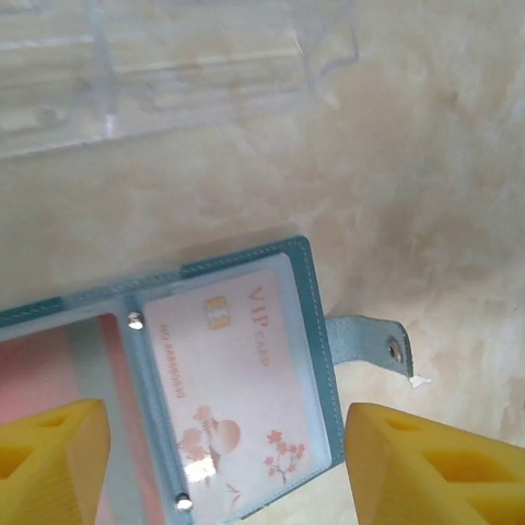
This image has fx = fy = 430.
> Robot, how far forward along the approach axis is the pale VIP credit card at <242, 372> from your fingertips (metres)? Number only.
0.062
> Determine how far the end effector tips are from the red card at <23, 372>. Use metres. Number only.
0.077
> How far must the arm move sideways so the gripper is aligned with the tray at <100, 98> (metres)? Number only. Positive means right.
-0.047
> After going 0.08 m forward, am I still short of the tray at <100, 98>? Return a boolean.
true
> Gripper-frame vertical error to the tray at <100, 98> (metres)? Number only. Positive means down.
-0.058
